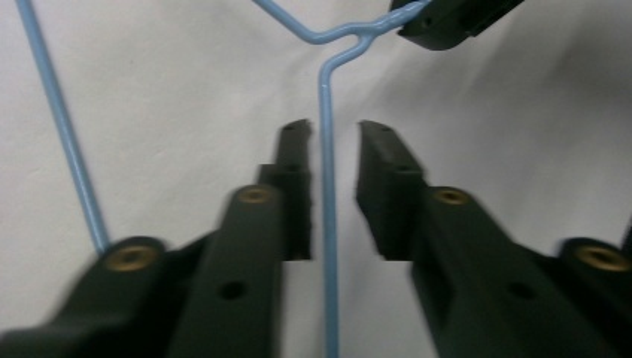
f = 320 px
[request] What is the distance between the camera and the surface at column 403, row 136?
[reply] From where the picture was taken, the surface at column 403, row 136 is about 147 mm away.
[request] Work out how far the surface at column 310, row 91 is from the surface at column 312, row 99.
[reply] From the surface at column 310, row 91 to the surface at column 312, row 99 it is 4 mm.
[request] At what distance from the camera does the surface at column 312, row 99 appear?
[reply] The surface at column 312, row 99 lies at roughly 145 mm from the camera.
